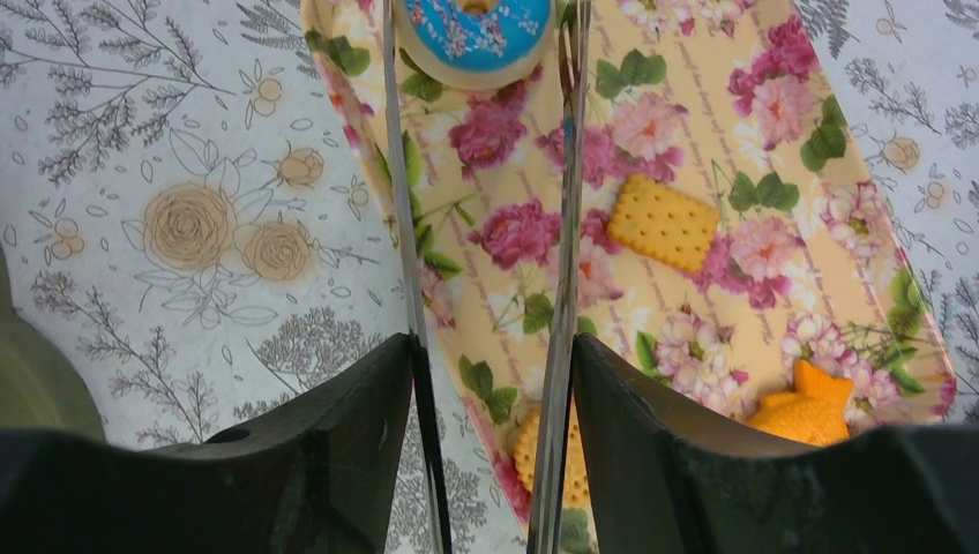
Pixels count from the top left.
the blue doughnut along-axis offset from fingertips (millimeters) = 124
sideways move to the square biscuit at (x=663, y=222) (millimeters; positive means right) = 77
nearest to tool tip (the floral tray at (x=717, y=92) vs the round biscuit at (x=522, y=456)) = round biscuit
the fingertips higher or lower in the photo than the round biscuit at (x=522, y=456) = higher
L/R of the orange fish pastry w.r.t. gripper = right
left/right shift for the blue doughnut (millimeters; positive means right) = -8
